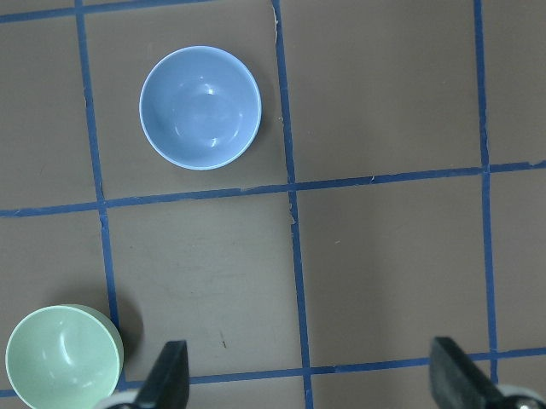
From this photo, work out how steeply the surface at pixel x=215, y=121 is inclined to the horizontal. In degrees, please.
1
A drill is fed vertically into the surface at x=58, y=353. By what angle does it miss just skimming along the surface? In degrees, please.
70
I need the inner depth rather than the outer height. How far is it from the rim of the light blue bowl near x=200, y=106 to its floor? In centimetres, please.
4.5
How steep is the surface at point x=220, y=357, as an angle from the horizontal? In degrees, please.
0
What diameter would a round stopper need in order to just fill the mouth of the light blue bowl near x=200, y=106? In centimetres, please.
12.6
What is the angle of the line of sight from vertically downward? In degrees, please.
4
